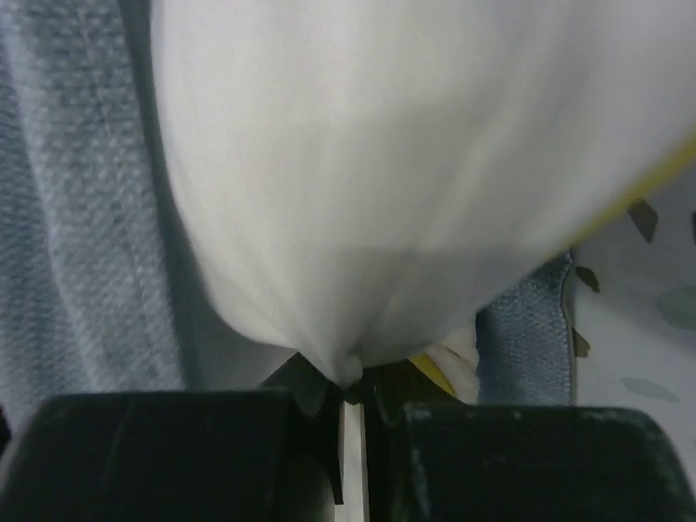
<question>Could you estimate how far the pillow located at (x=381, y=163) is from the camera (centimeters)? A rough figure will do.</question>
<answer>9cm</answer>
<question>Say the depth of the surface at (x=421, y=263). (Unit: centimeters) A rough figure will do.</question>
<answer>9cm</answer>
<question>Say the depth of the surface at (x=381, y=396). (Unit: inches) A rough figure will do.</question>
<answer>3in</answer>
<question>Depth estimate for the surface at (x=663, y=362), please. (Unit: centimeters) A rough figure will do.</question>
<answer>13cm</answer>
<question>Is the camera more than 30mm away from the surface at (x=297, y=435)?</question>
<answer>yep</answer>
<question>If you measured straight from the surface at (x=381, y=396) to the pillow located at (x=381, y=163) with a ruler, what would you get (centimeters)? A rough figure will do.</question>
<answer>4cm</answer>
